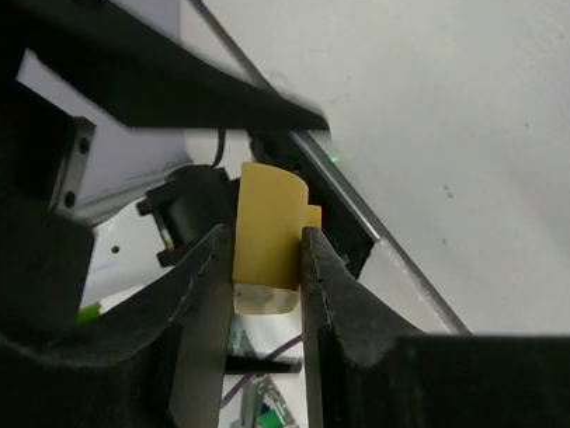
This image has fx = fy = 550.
Tell me how far it is between the surface at column 143, row 365 and the surface at column 552, row 90. In mm, please. A rough figure will do.
Approximately 255 mm.

Which lies at a shorter distance from the camera: the surface at column 143, row 365 or the surface at column 274, row 256?
The surface at column 143, row 365.

Give me the difference in range between the surface at column 200, row 35 and the surface at column 552, row 90, the first being farther. In mm, please. A rough figure will do.
Approximately 378 mm.

What distance is the surface at column 393, row 278 from the camera at in mm? A rough figure will do.
Approximately 451 mm.

is the surface at column 228, row 10 further away than 230 mm from cam
Write 1 for yes and 0 for no.
1

Quick one: depth of the surface at column 264, row 173 in mm? A rough figure will do.
Approximately 145 mm.

Estimate the real-world distance between the surface at column 393, row 278 and the surface at column 200, row 35. In mm, please. A rough figure will do.
Approximately 374 mm.

